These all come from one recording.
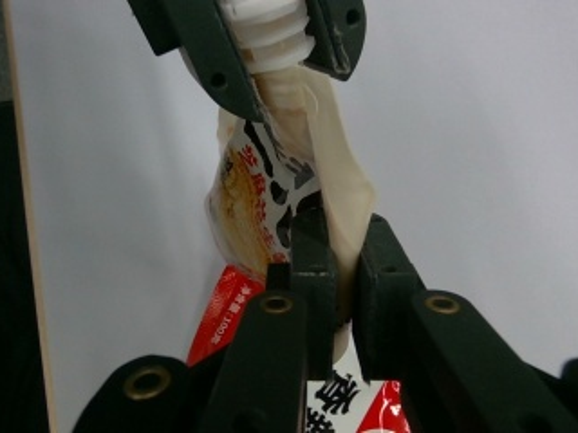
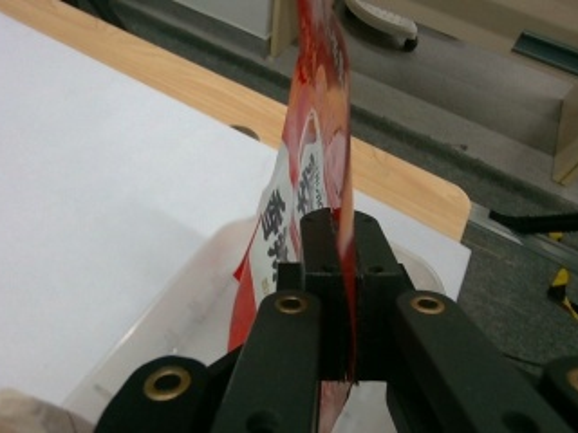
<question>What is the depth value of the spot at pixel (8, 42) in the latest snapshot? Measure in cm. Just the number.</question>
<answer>44.1</answer>
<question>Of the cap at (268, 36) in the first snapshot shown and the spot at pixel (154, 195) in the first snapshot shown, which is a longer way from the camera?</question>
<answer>spot at pixel (154, 195) in the first snapshot shown</answer>
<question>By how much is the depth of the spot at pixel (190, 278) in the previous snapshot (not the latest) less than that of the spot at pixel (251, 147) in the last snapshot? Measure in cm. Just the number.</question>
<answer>14.0</answer>
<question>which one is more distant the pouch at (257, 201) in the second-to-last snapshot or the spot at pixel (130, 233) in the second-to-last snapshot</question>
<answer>spot at pixel (130, 233) in the second-to-last snapshot</answer>
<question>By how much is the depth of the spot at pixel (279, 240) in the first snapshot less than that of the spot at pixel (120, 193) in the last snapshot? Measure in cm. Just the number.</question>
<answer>19.8</answer>
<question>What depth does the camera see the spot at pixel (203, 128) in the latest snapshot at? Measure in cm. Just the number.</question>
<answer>39.4</answer>
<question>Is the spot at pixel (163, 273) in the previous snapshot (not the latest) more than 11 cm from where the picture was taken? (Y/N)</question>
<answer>Y</answer>
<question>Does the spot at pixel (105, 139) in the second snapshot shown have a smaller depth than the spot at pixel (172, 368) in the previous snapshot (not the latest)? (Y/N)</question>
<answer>N</answer>
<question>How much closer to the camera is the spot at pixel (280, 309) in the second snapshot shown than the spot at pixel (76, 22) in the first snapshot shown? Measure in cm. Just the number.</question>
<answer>21.5</answer>
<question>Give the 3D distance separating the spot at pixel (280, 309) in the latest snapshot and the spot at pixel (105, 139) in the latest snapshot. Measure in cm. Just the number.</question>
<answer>35.5</answer>
